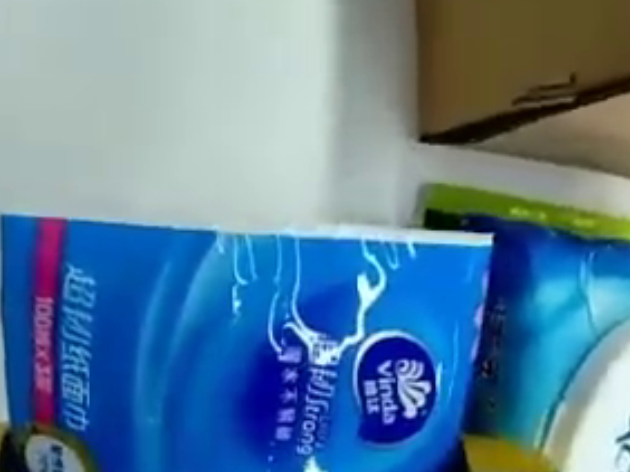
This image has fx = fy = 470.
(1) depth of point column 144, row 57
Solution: 4.9 in
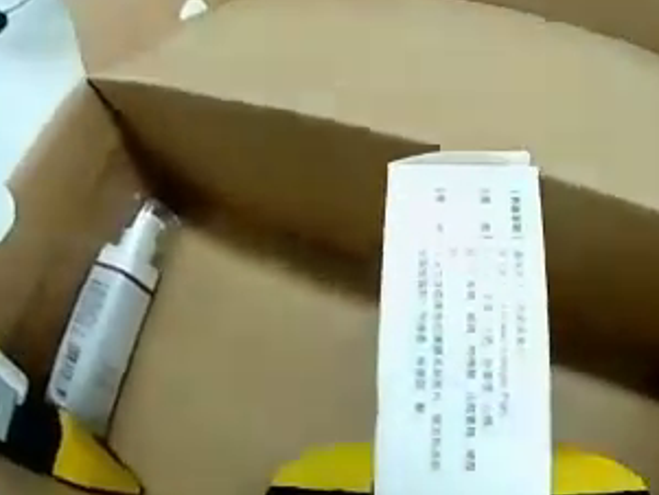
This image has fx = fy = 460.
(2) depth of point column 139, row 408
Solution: 7.9 in
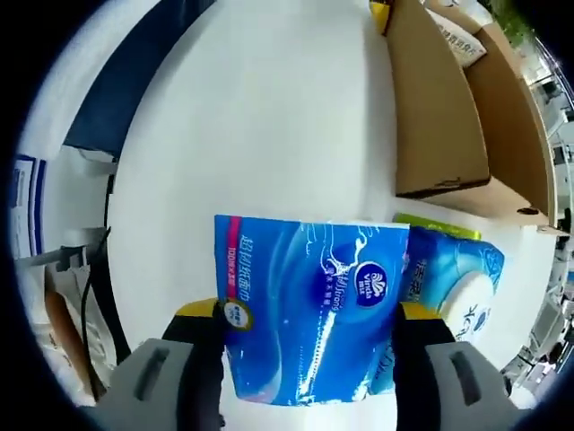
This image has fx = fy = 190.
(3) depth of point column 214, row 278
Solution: 4.8 in
